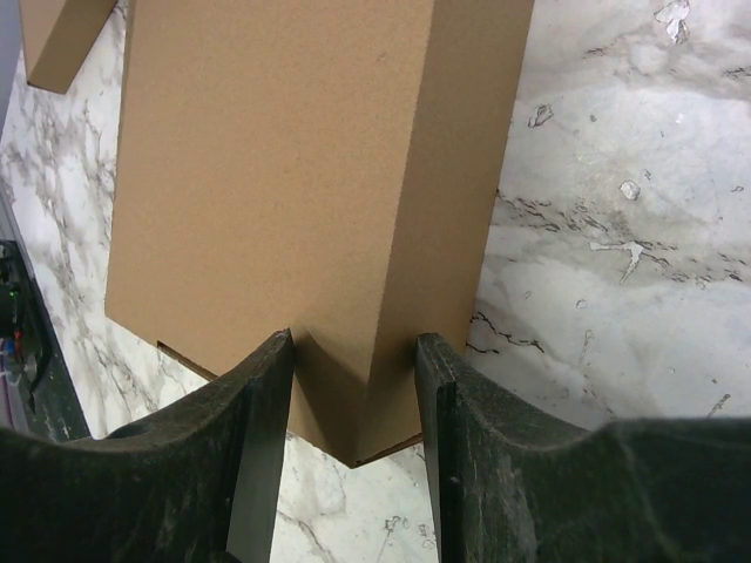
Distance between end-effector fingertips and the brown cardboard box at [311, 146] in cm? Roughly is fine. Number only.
6
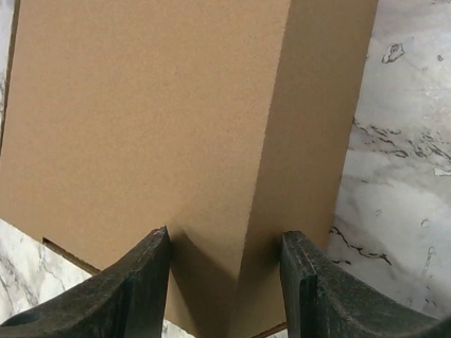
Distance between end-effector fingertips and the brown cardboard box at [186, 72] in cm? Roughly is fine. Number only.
6
